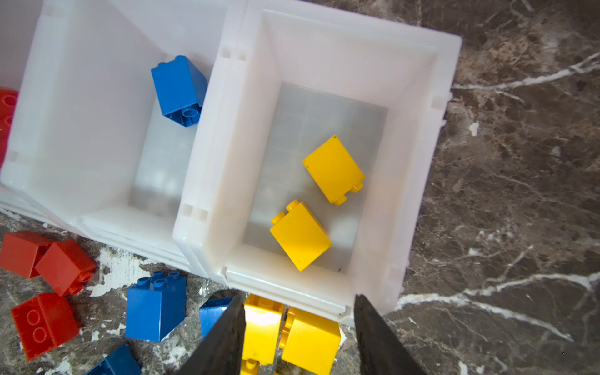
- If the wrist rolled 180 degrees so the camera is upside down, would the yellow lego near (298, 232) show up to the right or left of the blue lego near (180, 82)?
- left
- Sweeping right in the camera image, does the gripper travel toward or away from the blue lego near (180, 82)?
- away from
